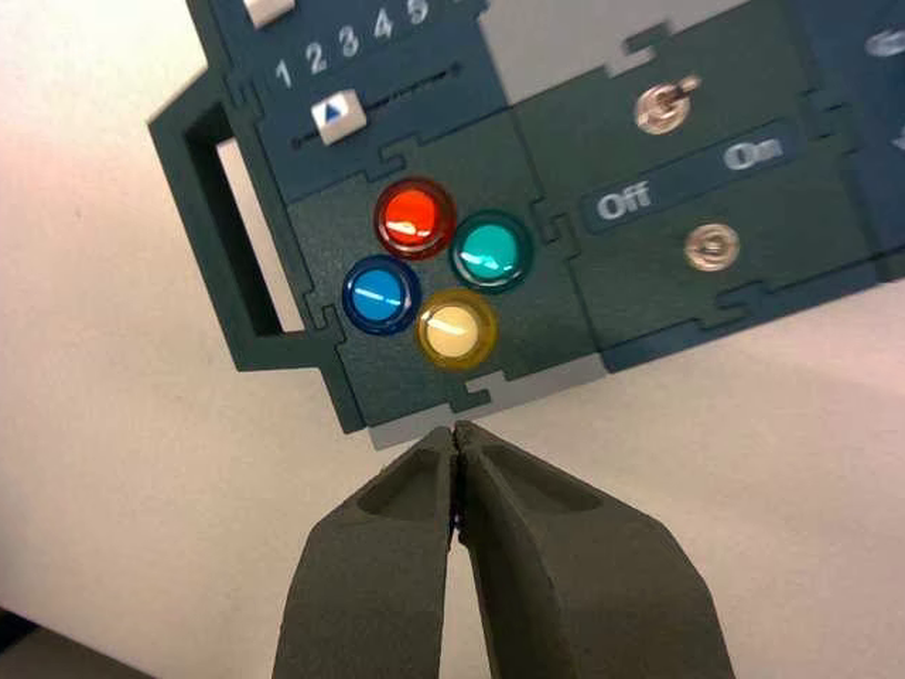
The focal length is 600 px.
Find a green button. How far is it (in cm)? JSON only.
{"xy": [491, 251], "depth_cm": 22.7}
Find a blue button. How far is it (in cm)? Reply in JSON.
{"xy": [379, 296], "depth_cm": 23.7}
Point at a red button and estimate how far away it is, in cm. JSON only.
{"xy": [413, 215], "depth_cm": 23.2}
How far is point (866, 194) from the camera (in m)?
0.207
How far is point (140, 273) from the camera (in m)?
0.363
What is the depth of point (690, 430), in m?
0.306
